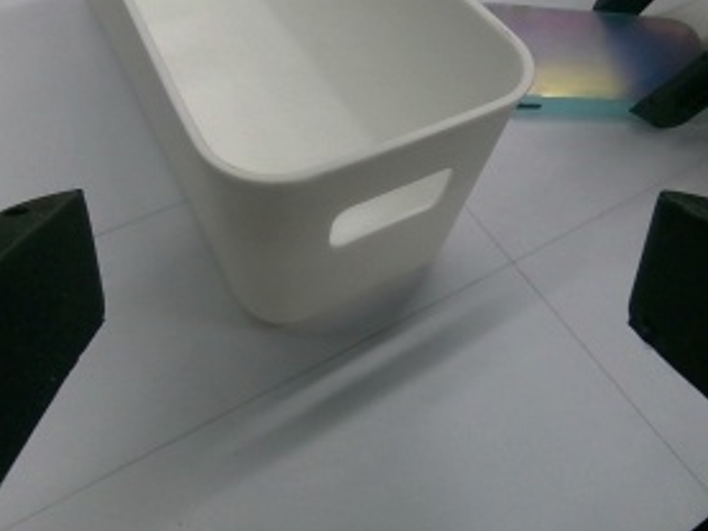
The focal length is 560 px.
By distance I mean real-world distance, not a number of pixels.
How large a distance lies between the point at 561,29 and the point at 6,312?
317 mm

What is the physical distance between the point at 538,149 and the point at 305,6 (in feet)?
0.436

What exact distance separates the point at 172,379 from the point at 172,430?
0.060 feet

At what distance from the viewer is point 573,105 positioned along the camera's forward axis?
0.282m

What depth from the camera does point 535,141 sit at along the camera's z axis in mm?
272

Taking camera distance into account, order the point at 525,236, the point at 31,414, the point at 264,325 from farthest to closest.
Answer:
the point at 525,236, the point at 264,325, the point at 31,414

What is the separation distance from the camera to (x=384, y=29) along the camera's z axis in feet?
0.700

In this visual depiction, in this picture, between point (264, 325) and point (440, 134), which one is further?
point (264, 325)

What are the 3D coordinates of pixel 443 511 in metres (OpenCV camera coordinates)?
(0.029, 0.080, 0.181)

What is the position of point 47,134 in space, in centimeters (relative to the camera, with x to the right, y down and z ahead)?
(-14.4, -6.2, 25.3)

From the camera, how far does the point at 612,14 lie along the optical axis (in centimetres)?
31.6

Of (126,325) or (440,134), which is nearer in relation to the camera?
(440,134)

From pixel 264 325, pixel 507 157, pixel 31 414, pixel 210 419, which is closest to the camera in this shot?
pixel 31 414

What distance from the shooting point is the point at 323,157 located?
0.837 ft

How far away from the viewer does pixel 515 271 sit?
23.2 cm

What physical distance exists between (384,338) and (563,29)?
211 mm

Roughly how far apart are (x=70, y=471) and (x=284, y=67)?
0.683ft

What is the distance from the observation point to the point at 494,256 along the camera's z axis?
0.770 feet

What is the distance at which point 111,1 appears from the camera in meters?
0.190

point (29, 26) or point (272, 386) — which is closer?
point (272, 386)

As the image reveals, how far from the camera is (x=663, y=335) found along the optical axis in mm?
89

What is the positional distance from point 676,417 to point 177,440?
177 millimetres

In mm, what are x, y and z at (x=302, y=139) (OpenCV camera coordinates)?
(-24, -60, 260)
